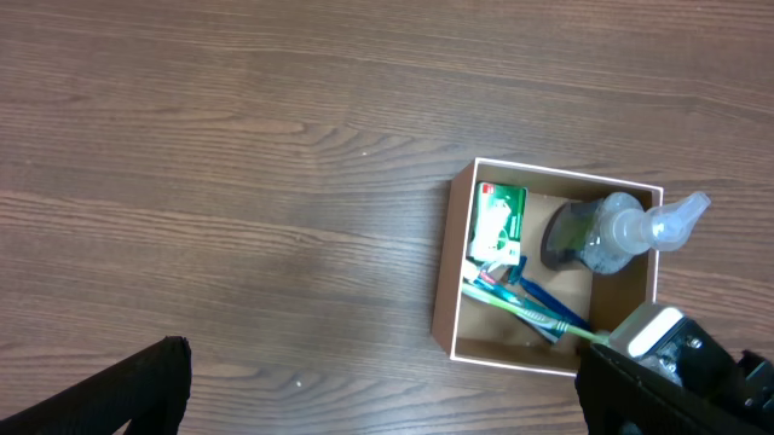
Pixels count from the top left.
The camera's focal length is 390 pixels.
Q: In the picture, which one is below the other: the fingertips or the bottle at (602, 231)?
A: the fingertips
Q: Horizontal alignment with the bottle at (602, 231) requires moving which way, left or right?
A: right
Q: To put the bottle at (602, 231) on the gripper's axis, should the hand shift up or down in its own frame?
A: down
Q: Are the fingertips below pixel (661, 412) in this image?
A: no
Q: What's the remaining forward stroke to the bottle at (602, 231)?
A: 243mm
